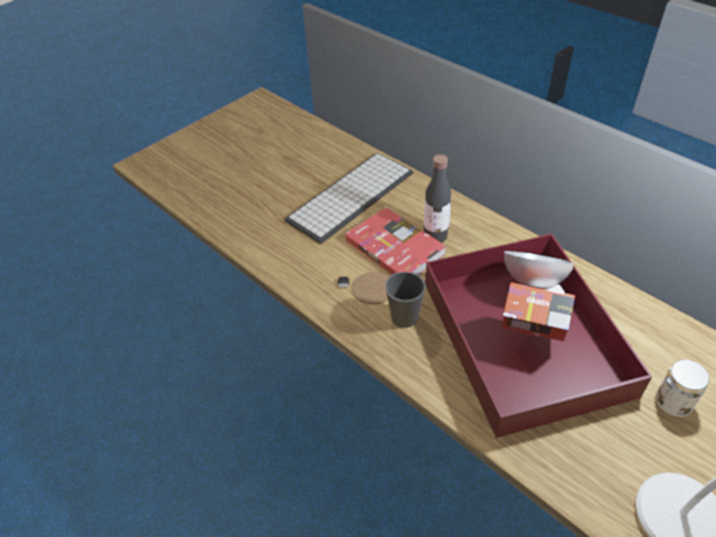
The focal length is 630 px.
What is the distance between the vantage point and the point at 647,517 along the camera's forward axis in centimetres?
103.9

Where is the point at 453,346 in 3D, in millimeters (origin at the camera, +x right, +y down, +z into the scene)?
(199, 162, 1311)

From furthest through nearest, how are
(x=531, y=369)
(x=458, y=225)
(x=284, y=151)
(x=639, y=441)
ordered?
1. (x=284, y=151)
2. (x=458, y=225)
3. (x=531, y=369)
4. (x=639, y=441)

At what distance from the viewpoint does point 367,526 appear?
6.007 feet

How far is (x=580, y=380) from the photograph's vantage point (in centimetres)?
124.0

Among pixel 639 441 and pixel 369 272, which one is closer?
pixel 639 441

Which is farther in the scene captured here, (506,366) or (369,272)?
(369,272)

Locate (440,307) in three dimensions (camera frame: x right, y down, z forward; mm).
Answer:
(176, 83, 1347)

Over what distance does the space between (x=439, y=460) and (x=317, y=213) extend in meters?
0.897

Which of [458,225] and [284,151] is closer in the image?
[458,225]

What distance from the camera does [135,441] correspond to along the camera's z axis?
204.9 centimetres

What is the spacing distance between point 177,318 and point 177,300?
92 mm

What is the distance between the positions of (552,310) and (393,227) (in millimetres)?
471

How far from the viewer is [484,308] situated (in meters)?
1.376

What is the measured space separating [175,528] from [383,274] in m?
1.035

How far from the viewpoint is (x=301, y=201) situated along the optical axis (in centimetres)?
165.1

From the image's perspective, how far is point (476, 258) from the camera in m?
1.412

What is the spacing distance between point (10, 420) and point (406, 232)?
154.3cm

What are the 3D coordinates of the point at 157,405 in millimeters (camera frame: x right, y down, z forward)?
(-682, 465, 2139)

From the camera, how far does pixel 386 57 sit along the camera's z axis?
1.883m

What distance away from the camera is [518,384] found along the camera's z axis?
4.071 ft

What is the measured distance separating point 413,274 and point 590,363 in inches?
15.63

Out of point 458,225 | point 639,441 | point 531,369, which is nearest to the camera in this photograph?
point 639,441
